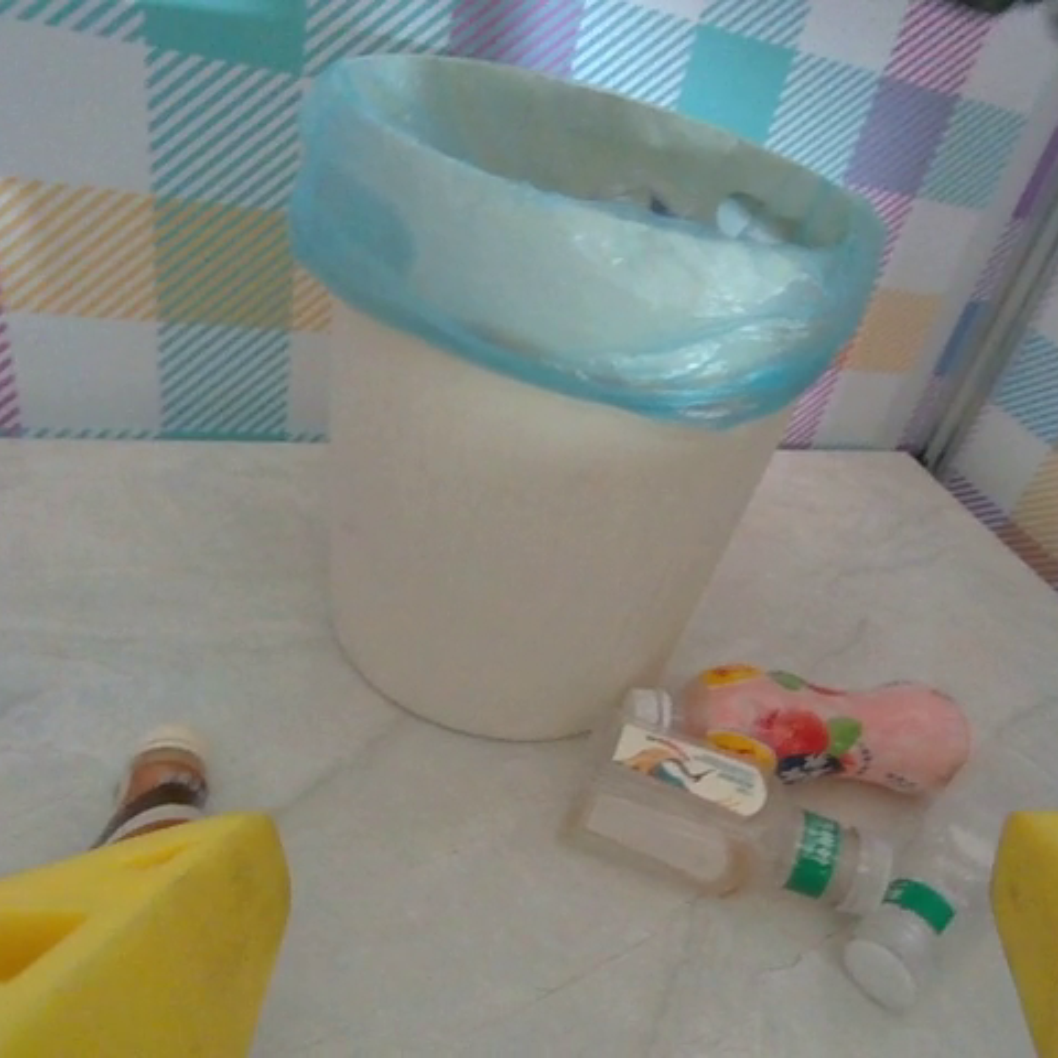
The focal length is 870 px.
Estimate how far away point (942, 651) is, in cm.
66.6
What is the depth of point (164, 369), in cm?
61.9
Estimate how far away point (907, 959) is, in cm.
39.6
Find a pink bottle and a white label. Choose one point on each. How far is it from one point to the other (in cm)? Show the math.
Pink bottle: at (898, 737), depth ≈ 49.1 cm
White label: at (721, 781), depth ≈ 42.5 cm
Gap in the image plane ≈ 10.7 cm
Depth gap = 49.1 - 42.5 = 6.6 cm
Straight-line distance = √(gap in the image plane² + depth gap²) = √(10.7² + 6.6²) = 12.6 cm
